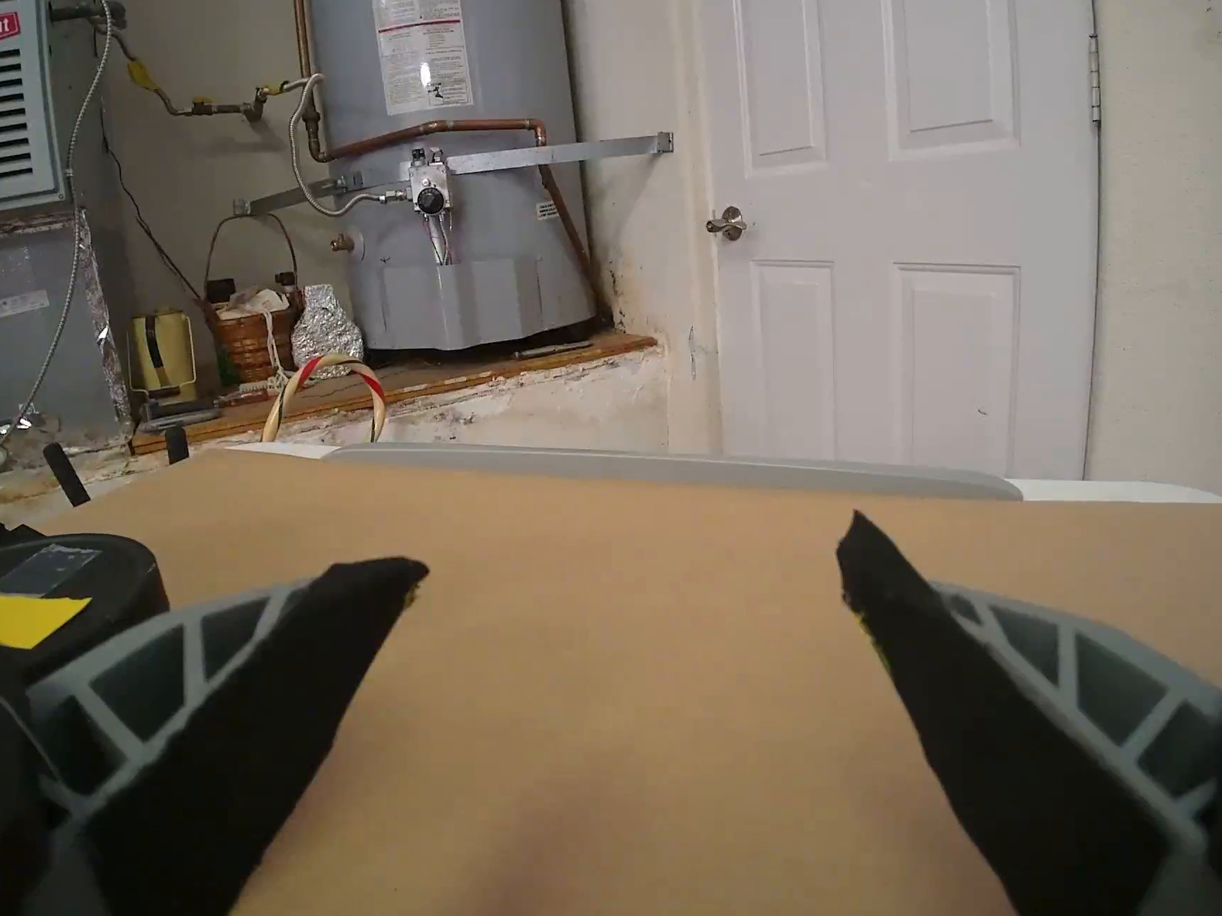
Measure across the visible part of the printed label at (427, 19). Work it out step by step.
Real size ≈ 19.2 cm
Edges: (374, 26), (462, 15)
Apparent size = √((462 − 374)² + (26 − 15)²) = 89 px
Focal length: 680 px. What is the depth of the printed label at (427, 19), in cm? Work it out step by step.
Distance from the camera = focal length × real size ÷ apparent size = 680 × 19.2 ÷ 89 = 146.7 cm
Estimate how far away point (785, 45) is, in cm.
119.8
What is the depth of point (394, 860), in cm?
15.3
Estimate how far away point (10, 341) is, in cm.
110.8
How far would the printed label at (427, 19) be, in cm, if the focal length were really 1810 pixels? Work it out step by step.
Distance from the camera = focal length × real size ÷ apparent size = 1810 × 19.2 ÷ 89 = 390.5 cm
